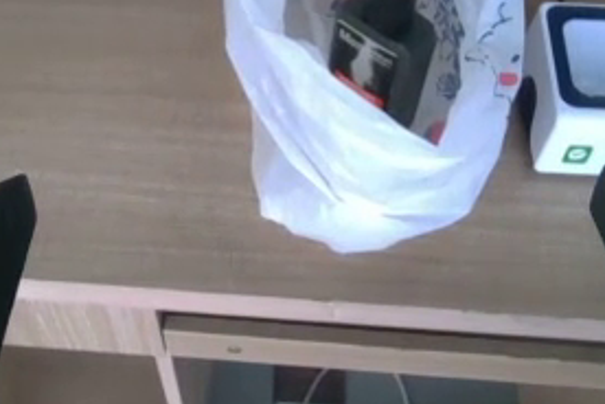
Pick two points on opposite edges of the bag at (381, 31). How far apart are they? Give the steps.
Physical span ≈ 17.2 cm
Opposite edges: (225, 37), (523, 26)
Apparent span = sqrt((523 - 225)^2 + (37 - 26)^2) = 298 px
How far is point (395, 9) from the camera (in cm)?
41.9
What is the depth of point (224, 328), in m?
0.533
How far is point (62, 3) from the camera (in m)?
0.585
